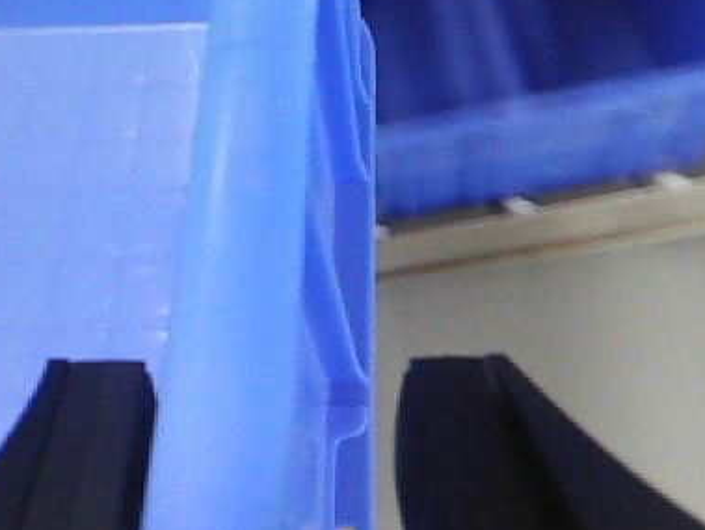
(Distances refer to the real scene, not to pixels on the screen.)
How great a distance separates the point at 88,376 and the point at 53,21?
0.738 feet

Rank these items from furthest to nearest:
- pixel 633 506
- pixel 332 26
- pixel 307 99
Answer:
pixel 332 26 → pixel 307 99 → pixel 633 506

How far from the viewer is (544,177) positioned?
0.91 metres

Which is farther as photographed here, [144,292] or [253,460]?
[144,292]

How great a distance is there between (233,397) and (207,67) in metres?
0.04

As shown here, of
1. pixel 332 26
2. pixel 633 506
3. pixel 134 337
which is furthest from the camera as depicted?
pixel 134 337

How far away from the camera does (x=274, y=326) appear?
9.2 centimetres

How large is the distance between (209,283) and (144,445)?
0.02 m

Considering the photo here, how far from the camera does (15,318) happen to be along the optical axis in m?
0.28

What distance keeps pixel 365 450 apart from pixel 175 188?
4.48 inches

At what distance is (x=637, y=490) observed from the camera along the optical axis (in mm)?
88

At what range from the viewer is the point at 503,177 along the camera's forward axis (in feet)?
3.00

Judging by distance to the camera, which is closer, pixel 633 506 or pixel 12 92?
pixel 633 506

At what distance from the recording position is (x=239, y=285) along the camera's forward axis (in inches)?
3.61

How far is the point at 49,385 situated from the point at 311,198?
0.04 meters

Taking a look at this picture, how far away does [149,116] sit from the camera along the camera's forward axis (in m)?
0.30

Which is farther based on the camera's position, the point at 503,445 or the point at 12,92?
the point at 12,92

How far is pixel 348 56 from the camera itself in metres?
0.22

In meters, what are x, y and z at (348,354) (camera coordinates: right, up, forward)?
(-0.001, -0.020, 0.218)

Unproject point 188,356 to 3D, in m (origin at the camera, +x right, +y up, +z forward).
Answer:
(-0.018, -0.010, 0.101)

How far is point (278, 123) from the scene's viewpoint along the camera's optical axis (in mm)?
100

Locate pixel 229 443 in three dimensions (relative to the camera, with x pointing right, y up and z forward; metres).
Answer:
(-0.013, -0.019, 0.103)

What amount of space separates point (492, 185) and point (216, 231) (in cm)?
84.4
